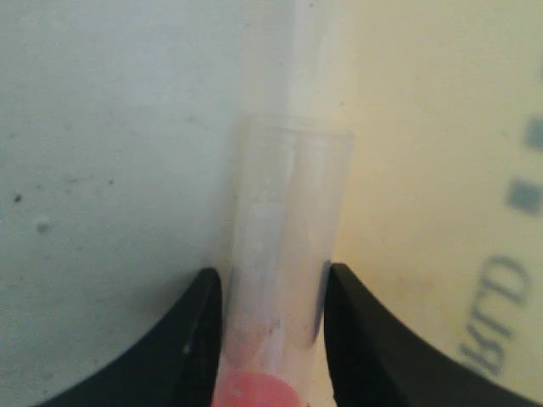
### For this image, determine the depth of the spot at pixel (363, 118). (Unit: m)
About 0.108 meters from the camera.

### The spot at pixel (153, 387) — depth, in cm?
I'd say 6.5 centimeters.

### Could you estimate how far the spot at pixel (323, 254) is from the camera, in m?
Around 0.114 meters.

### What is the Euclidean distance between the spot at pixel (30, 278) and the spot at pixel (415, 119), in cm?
About 9.2 centimeters, straight-line.

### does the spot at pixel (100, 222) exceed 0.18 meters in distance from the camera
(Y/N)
N.

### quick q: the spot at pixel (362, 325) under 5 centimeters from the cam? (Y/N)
N.

